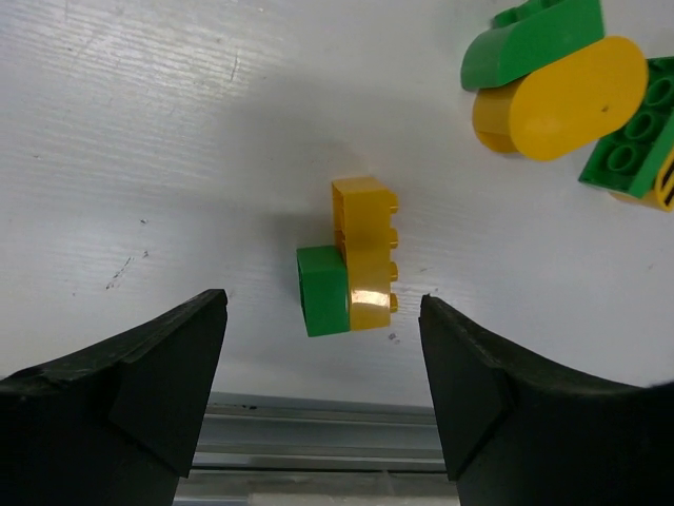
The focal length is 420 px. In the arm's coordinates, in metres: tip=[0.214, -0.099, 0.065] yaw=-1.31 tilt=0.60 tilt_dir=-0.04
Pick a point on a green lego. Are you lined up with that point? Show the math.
Green lego: pixel (323, 284)
Where the gripper would land, going straight down: (310, 276)
Gap right in the picture ≈ 0.006 m
Gap up in the picture ≈ -0.004 m
Picture right, in the arm's axes = (cos(yaw), sin(yaw)) = (cos(-1.31), sin(-1.31)) = (0.258, -0.966)
Picture up, in the arm's axes = (-sin(yaw), cos(yaw)) = (0.966, 0.258)
Move = gap right · picture right + gap up · picture up = 0.006 · (0.258, -0.966) + (-0.004) · (0.966, 0.258) = (-0.002, -0.007) m
New position = tip + move = (0.214, -0.099) + (-0.002, -0.007) = (0.212, -0.106) m
Distance to move = √((-0.002)² + (-0.007)²) = 0.007 m
Lined up (within 0.02 m)? 0.007 < 0.02, so yes
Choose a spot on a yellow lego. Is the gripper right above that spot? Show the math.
Yellow lego: pixel (363, 205)
Where the gripper would land, going straight down: (310, 276)
Gap right in the picture ≈ 0.023 m
Gap up in the picture ≈ 0.030 m
Picture right, in the arm's axes = (cos(yaw), sin(yaw)) = (cos(-1.31), sin(-1.31)) = (0.258, -0.966)
Picture up, in the arm's axes = (-sin(yaw), cos(yaw)) = (0.966, 0.258)
Move = gap right · picture right + gap up · picture up = 0.023 · (0.258, -0.966) + 0.030 · (0.966, 0.258) = (0.035, -0.014) m
New position = tip + move = (0.214, -0.099) + (0.035, -0.014) = (0.249, -0.113) m
Distance to move = √(0.035² + (-0.014)²) = 0.038 m
Lined up (within 0.02 m)? 0.038 ≥ 0.02, so no
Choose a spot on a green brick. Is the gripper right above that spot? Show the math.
Green brick: pixel (626, 160)
Where the gripper would land, going straight down: (310, 276)
Gap right in the picture ≈ 0.156 m
Gap up in the picture ≈ 0.046 m
Picture right, in the arm's axes = (cos(yaw), sin(yaw)) = (cos(-1.31), sin(-1.31)) = (0.258, -0.966)
Picture up, in the arm's axes = (-sin(yaw), cos(yaw)) = (0.966, 0.258)
Move = gap right · picture right + gap up · picture up = 0.156 · (0.258, -0.966) + 0.046 · (0.966, 0.258) = (0.085, -0.139) m
New position = tip + move = (0.214, -0.099) + (0.085, -0.139) = (0.299, -0.238) m
Distance to move = √(0.085² + (-0.139)²) = 0.163 m
Lined up (within 0.02 m)? 0.163 ≥ 0.02, so no
